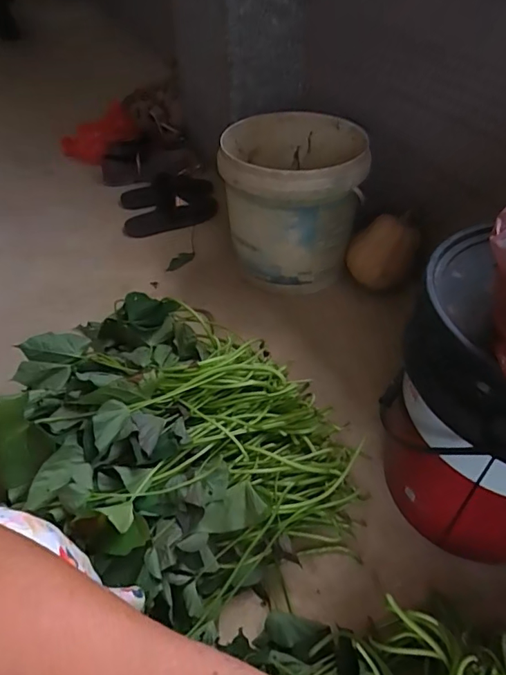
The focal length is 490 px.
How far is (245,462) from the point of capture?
2.303 feet

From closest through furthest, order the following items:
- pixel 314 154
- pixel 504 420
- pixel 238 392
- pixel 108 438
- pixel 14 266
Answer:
pixel 504 420, pixel 108 438, pixel 238 392, pixel 314 154, pixel 14 266

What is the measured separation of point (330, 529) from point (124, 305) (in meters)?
0.56

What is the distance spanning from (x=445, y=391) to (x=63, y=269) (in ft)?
3.42

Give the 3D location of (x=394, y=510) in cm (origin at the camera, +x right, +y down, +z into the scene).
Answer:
(21.9, 26.7, 75.5)

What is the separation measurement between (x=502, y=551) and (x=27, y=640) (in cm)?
70.3

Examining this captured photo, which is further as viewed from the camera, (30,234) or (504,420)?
(30,234)

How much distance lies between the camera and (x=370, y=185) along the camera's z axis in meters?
1.15

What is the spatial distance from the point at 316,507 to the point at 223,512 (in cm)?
13.8

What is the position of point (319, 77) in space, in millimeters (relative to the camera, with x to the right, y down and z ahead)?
(182, -707, 1329)

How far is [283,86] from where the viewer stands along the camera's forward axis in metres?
1.35

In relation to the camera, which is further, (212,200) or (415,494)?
(212,200)

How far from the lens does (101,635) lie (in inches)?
8.32

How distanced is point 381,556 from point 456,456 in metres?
0.25

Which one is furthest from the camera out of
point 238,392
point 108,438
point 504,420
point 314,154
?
point 314,154

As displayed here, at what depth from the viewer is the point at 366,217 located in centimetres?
119.3

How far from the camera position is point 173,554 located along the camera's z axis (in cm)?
60.8

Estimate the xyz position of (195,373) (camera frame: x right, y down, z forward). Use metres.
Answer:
(-0.088, 0.055, 0.754)

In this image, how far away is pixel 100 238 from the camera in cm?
134.1

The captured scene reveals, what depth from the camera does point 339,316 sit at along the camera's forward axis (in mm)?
1024

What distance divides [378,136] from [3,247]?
98.1 centimetres

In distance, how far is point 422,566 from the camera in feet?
2.28

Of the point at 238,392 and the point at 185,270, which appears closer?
the point at 238,392
